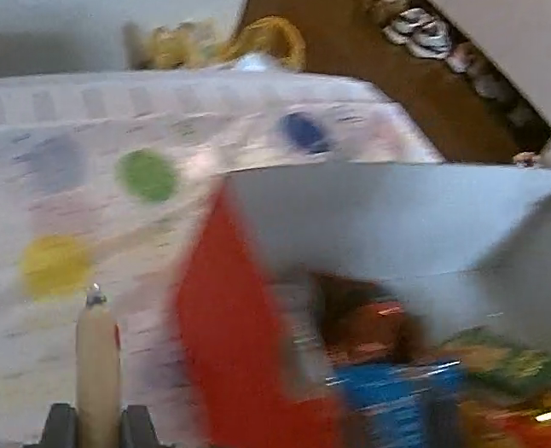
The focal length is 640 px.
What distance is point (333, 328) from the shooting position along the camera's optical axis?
0.332m

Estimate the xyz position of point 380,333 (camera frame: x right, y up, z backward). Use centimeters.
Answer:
(5.6, -5.5, -32.7)

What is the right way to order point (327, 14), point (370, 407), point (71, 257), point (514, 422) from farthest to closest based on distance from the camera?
point (327, 14)
point (71, 257)
point (514, 422)
point (370, 407)

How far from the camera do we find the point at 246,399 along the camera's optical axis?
27.1 cm

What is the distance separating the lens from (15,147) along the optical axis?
39.7 centimetres

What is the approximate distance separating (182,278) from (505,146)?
2.015m

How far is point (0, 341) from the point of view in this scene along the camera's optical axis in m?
0.306

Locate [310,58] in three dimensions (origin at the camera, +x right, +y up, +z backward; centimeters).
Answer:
(13.1, 54.4, -207.4)

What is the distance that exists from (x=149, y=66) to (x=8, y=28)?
0.288 m

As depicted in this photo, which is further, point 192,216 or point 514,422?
point 192,216

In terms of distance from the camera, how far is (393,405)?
28.7 cm

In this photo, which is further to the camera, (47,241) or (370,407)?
(47,241)

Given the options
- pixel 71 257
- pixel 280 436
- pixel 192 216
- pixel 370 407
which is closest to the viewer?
pixel 280 436

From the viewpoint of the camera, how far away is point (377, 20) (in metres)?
2.380

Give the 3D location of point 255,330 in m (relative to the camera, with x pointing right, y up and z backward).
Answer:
(-0.008, -0.044, -0.262)

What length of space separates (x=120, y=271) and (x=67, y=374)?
75mm

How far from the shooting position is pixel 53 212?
14.70 inches

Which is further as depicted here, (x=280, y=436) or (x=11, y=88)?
(x=11, y=88)

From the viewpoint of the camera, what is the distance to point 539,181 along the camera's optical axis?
409 millimetres

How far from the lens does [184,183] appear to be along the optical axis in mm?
426

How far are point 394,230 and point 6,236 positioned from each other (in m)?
0.233

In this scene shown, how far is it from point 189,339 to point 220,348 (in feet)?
0.127

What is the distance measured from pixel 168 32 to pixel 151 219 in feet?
3.087
